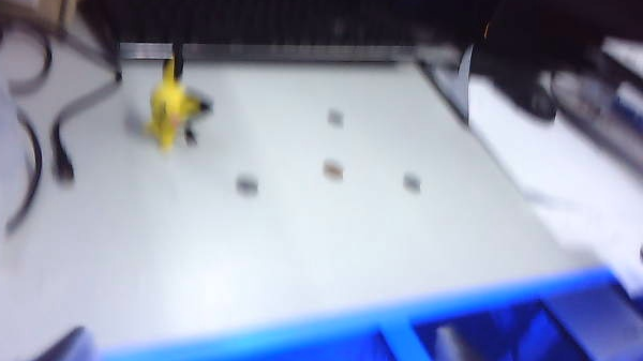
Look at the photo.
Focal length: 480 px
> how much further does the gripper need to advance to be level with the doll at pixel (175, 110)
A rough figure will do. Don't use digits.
Two hundred seventy-six millimetres.
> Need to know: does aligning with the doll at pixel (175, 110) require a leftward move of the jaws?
Yes.
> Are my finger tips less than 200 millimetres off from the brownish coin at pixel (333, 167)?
No.
